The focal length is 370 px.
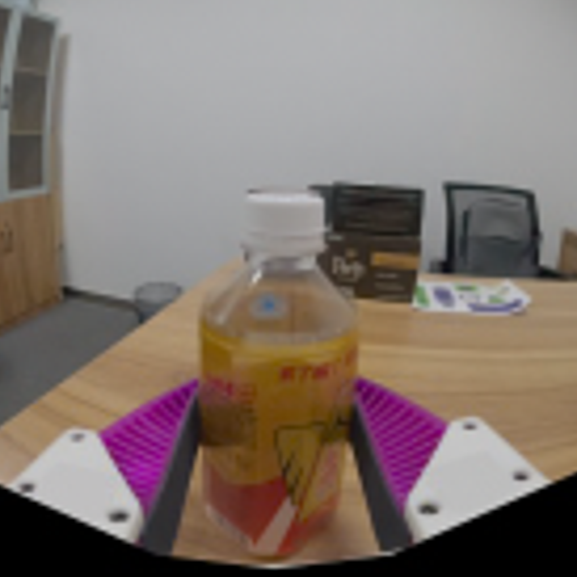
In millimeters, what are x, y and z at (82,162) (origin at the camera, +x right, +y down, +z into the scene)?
(-1213, -703, 1818)

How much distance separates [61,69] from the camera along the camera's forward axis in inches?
63.91

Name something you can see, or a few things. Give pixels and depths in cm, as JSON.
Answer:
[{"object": "desk", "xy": [499, 368], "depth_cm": 34.3}, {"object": "bottle", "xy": [280, 376], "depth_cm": 11.3}]

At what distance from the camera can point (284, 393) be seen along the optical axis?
115 mm

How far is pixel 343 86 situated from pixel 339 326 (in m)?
1.66

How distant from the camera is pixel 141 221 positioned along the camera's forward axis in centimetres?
186.5

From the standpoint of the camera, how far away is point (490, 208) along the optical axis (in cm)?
119.4

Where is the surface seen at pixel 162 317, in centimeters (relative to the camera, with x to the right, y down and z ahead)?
(-15.9, 4.1, 44.9)

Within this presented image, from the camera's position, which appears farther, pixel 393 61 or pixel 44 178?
pixel 44 178

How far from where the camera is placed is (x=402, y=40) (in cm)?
135.1

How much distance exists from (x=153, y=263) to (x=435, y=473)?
6.610ft

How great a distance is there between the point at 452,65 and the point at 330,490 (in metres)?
1.80

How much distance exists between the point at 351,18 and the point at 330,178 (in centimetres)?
79.3

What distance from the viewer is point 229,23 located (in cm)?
144.2

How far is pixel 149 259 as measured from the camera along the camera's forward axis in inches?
75.84

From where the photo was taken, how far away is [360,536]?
17.2 cm

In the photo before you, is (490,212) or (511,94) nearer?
(490,212)

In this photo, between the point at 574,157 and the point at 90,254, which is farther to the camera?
the point at 90,254
